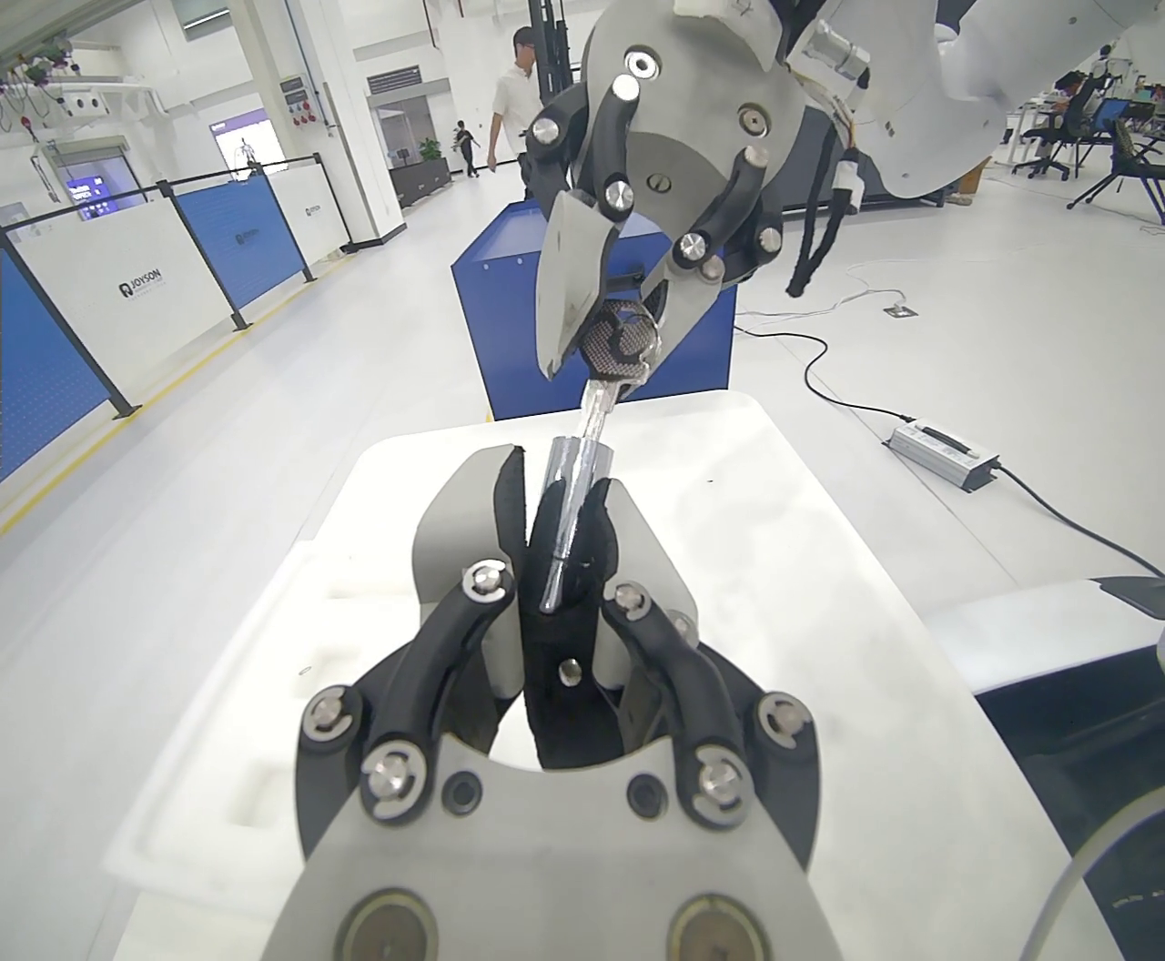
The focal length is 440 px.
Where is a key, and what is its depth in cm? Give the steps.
Pixel: (622, 351)
Endpoints: (580, 351), (637, 386)
Size in the image = √((637 − 580)² + (386 − 351)²) = 67 px
Physical size ≈ 2.1 cm
Distance = focal length × physical size / size in the image = 440 × 2.1 / 67 = 13.8 cm
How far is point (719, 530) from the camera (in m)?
0.449
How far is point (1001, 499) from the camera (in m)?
1.149
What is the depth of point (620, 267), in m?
0.606
